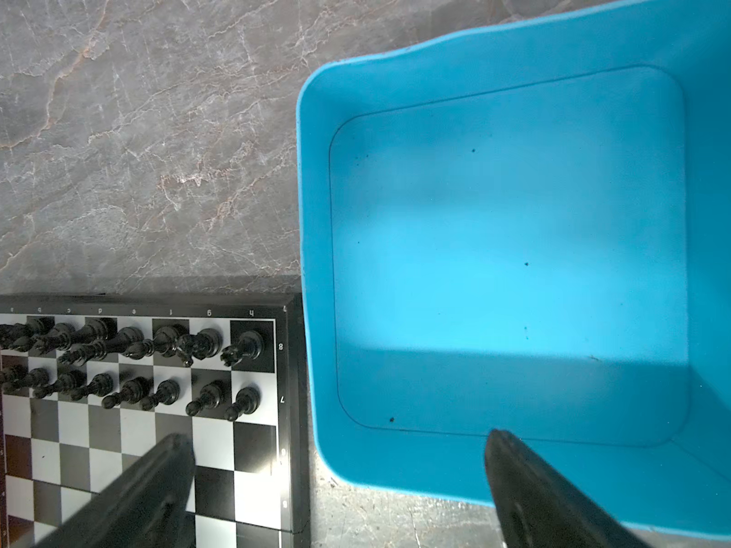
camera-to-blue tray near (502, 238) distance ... 182 millimeters
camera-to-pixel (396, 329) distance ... 191 millimeters
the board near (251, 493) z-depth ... 196 millimeters
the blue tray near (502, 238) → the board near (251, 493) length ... 218 millimeters
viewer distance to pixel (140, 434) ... 209 millimeters
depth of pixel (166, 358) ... 204 millimeters
